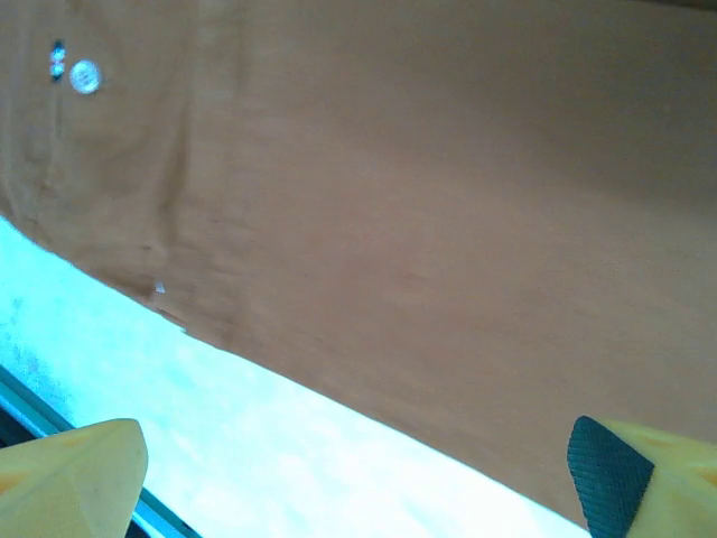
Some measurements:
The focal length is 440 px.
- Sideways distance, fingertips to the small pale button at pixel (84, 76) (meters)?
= 0.165 left
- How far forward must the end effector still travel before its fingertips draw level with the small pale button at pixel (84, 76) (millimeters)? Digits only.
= 220
